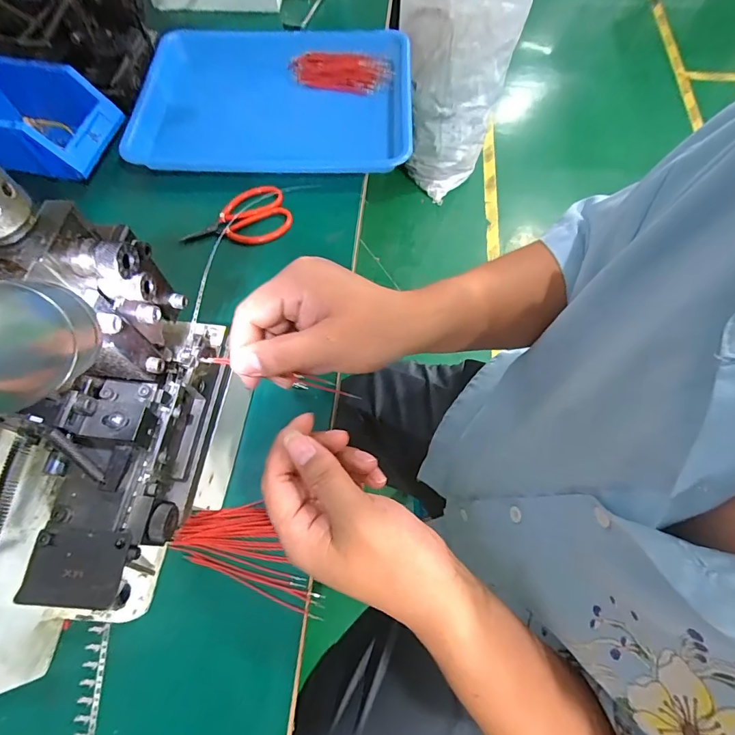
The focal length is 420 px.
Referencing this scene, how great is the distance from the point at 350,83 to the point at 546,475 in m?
0.519

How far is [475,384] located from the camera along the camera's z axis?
1.689 ft

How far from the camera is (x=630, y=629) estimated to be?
0.235 meters

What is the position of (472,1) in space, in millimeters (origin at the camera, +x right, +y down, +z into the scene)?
(246, -858, 978)

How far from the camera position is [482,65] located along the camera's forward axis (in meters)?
1.060

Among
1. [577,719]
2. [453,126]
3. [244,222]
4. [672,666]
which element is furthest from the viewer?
[453,126]

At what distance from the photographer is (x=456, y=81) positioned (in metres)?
1.079

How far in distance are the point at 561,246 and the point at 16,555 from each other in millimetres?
448

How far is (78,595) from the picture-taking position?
0.205 meters

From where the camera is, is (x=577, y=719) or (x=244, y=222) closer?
(x=577, y=719)

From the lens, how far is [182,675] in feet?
0.967

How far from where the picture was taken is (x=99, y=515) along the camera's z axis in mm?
223

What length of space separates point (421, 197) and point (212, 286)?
1.178 m

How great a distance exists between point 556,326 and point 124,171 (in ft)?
1.650

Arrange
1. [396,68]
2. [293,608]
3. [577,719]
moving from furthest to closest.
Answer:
[396,68] > [293,608] > [577,719]

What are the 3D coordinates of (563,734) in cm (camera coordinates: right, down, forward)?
(11.2, 21.0, 23.8)

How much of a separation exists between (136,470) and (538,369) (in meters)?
0.297

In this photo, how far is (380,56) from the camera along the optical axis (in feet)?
1.774

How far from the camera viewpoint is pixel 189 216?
0.458 meters

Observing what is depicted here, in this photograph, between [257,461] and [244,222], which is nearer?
[257,461]

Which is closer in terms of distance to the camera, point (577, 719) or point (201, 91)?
point (577, 719)

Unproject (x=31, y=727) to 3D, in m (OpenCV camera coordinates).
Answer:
(-0.225, 0.240, 0.278)

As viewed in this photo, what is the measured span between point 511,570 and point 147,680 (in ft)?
0.902
